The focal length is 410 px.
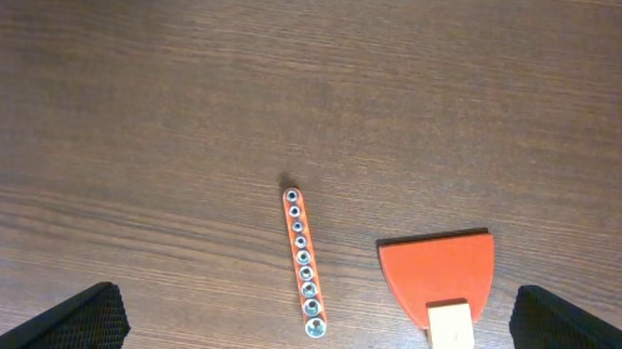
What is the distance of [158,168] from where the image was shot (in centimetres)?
35.7

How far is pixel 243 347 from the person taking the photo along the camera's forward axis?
34.8 centimetres

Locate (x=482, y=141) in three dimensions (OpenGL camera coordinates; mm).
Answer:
(153, 29, -360)

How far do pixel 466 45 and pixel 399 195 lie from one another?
152 mm

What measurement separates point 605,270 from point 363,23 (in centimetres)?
30.6

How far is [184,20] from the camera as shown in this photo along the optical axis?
366 millimetres

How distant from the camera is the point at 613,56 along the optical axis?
1.202 feet

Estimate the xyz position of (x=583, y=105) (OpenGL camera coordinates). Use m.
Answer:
(0.249, 0.063, -0.363)

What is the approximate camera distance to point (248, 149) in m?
0.358

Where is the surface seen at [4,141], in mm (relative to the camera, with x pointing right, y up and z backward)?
(-272, 29, -358)

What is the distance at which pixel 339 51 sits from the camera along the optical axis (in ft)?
1.196

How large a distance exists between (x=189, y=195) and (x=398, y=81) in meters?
0.211

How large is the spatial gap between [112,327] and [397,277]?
0.284 metres

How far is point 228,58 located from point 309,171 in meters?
0.127

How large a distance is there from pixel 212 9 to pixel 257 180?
0.537 feet

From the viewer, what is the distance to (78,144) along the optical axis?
35.8 cm

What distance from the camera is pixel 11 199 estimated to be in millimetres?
354

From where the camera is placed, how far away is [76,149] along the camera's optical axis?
1.172ft
